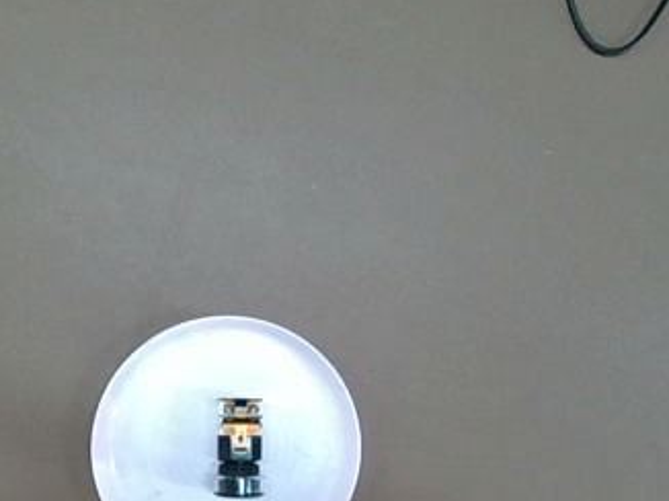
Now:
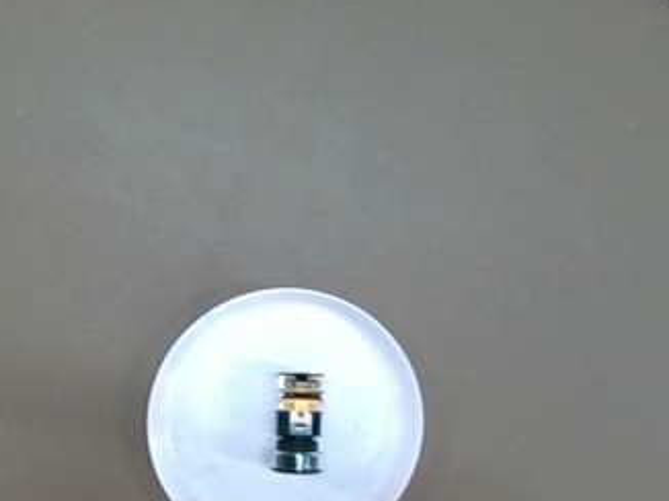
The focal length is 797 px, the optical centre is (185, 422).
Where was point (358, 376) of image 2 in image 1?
[296, 400]
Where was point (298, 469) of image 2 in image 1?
[240, 492]
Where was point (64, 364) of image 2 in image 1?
[8, 395]
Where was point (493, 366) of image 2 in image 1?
[428, 387]
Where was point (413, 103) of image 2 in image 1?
[341, 136]
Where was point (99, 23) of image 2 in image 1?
[35, 62]
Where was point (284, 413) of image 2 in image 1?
[225, 438]
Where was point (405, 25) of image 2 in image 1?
[331, 62]
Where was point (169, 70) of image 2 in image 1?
[104, 106]
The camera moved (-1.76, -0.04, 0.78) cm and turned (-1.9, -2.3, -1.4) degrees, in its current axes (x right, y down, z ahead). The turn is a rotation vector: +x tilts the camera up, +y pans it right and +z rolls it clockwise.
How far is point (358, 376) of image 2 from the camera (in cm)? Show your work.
Same point in image 1: (296, 400)
Lens distortion: small
With the camera's turn undone = (296, 400) rotated by (1.9, 2.3, 1.4) degrees = (330, 376)
Disparity in x = 330 - 358 = -28 px
Pixels from centre = 330 - 185 = 145 px
Depth = (focal length * move right - pixels from centre * move ahead) / disparity = (797 * (-1.76) - 145 * 0.78) / (-28) = (-1402.72 - 113.1) / (-28) = -1515.82 / (-28) = 54.1 cm
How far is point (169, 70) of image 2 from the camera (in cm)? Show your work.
Same point in image 1: (104, 106)
Lens distortion: small
With the camera's turn undone = (104, 106) rotated by (1.9, 2.3, 1.4) degrees = (143, 75)
Disparity in x = 143 - 169 = -26 px
Pixels from centre = 143 - 185 = -42 px
Depth = (focal length * move right - pixels from centre * move ahead) / disparity = (797 * (-1.76) - (-42) * 0.78) / (-26) = (-1402.72 - (-32.76)) / (-26) = -1369.96 / (-26) = 52.7 cm
